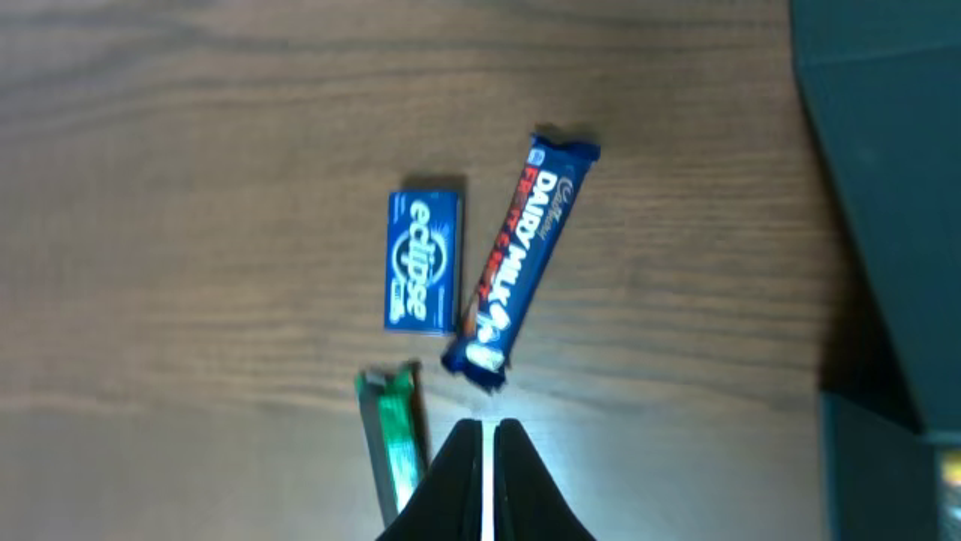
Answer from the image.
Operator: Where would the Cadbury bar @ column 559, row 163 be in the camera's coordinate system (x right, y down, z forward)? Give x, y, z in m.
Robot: (0.038, -0.056, 0.252)
